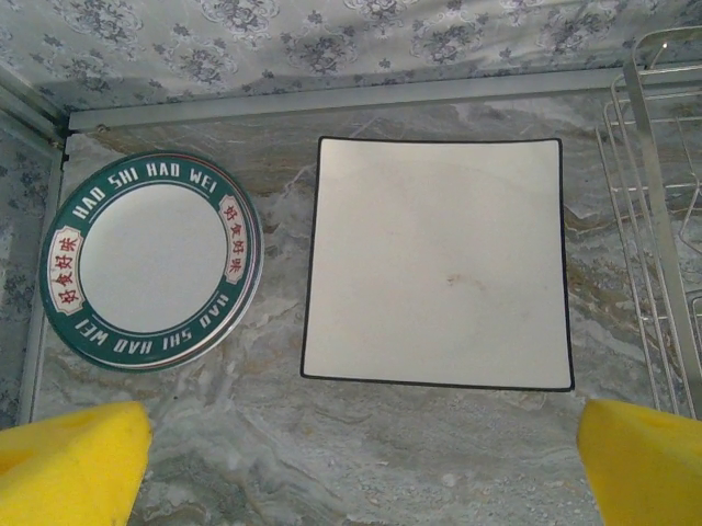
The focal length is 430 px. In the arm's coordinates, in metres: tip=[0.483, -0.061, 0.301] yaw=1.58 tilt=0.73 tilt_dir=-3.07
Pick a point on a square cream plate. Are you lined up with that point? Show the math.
Square cream plate: at (437, 285)
Where the gripper would land if lowered straight down: (384, 398)
Offset right in the picture ≈ 0.049 m
Offset up in the picture ≈ 0.095 m
Picture right, in the arm's axes = (cos(yaw), sin(yaw)) = (cos(1.58), sin(1.58)) = (-0.009, 1.000)
Picture up, in the arm's axes = (-sin(yaw), cos(yaw)) = (-1.000, -0.009)
Move = offset right × picture right + offset up × picture up = 0.049 × (-0.009, 1.000) + 0.095 × (-1.000, -0.009) = (-0.095, 0.048) m
New position = tip + move = (0.483, -0.061) + (-0.095, 0.048) = (0.388, -0.013) m
Length of the move = √((-0.095)² + 0.048²) = 0.106 m
Lined up (within 0.02 m)? 0.106 ≥ 0.02, so no
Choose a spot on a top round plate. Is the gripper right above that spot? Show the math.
Top round plate: at (151, 251)
Where the gripper would land if lowered straight down: (384, 398)
Offset right in the picture ≈ -0.199 m
Offset up in the picture ≈ 0.123 m
Picture right, in the arm's axes = (cos(yaw), sin(yaw)) = (cos(1.58), sin(1.58)) = (-0.009, 1.000)
Picture up, in the arm's axes = (-sin(yaw), cos(yaw)) = (-1.000, -0.009)
Move = offset right × picture right + offset up × picture up = -0.199 × (-0.009, 1.000) + 0.123 × (-1.000, -0.009) = (-0.121, -0.200) m
New position = tip + move = (0.483, -0.061) + (-0.121, -0.200) = (0.362, -0.261) m
Length of the move = √((-0.121)² + (-0.200)²) = 0.234 m
Lined up (within 0.02 m)? 0.234 ≥ 0.02, so no
